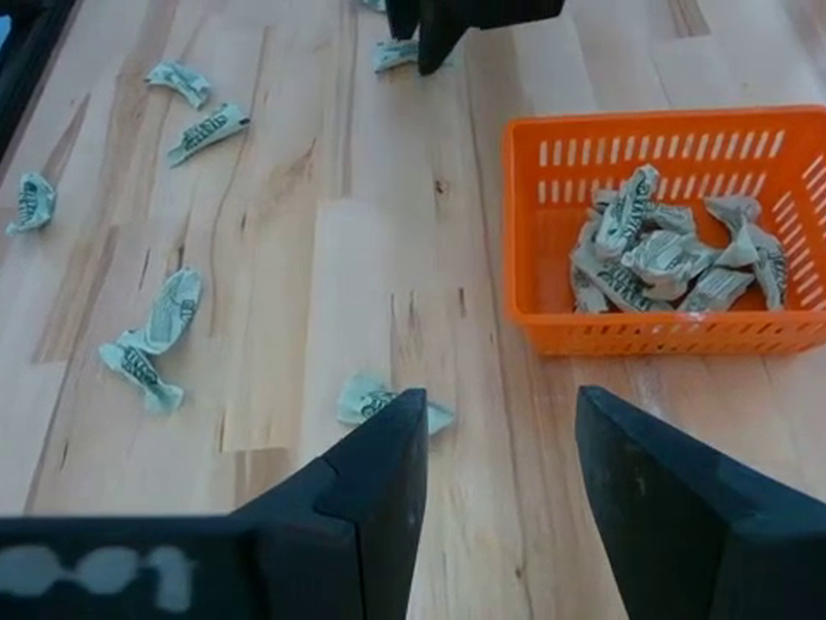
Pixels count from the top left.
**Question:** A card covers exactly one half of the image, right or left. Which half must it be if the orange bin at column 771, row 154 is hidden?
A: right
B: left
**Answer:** A

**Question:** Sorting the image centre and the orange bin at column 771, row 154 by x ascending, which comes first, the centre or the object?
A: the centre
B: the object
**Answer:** A

